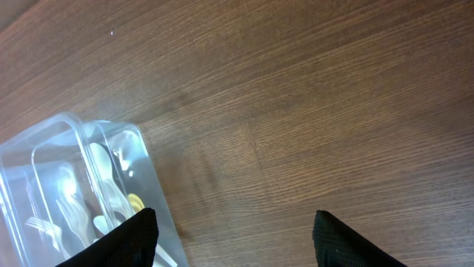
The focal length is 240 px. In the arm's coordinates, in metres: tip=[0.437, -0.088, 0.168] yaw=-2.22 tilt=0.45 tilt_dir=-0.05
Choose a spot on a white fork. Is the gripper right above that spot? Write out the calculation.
White fork: pixel (38, 223)
Where the gripper would land: (277, 154)
Gap right in the image ≈ -0.379 m
Gap up in the image ≈ -0.132 m
Image right, in the arm's axes = (cos(yaw), sin(yaw)) = (cos(-2.22), sin(-2.22)) = (-0.605, -0.797)
Image up, in the arm's axes = (-sin(yaw), cos(yaw)) = (0.797, -0.605)
Move = gap right · image right + gap up · image up = -0.379 · (-0.605, -0.797) + (-0.132) · (0.797, -0.605) = (0.124, 0.382) m
Target = tip + move = (0.437, -0.088) + (0.124, 0.382) = (0.561, 0.294) m
Distance to move = √(0.124² + 0.382²) = 0.402 m
Lined up (within 0.02 m)? 0.402 ≥ 0.02, so no
